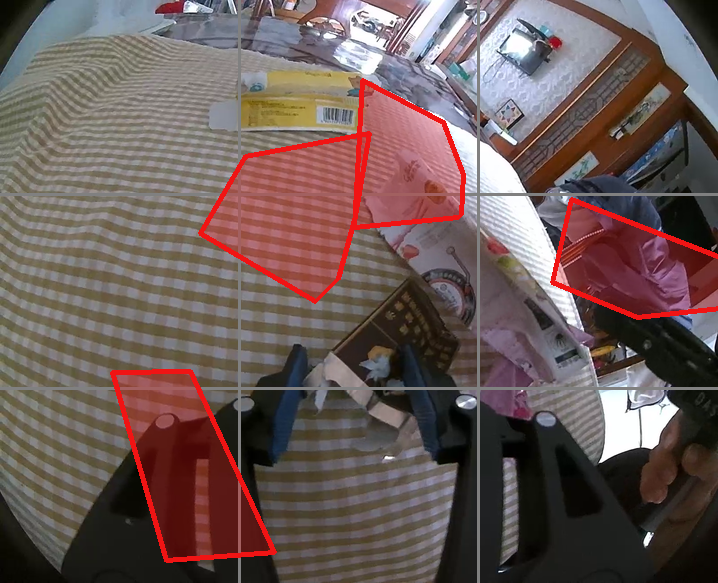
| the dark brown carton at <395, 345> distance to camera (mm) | 121 |
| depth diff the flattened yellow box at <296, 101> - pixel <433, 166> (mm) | -88 |
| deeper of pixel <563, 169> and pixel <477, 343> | pixel <563, 169> |
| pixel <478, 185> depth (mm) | 300 |
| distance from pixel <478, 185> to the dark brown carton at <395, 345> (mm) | 267 |
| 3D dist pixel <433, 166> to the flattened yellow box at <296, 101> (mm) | 158 |
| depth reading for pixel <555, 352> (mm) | 116 |
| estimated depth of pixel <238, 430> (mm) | 62 |
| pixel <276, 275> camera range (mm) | 142 |
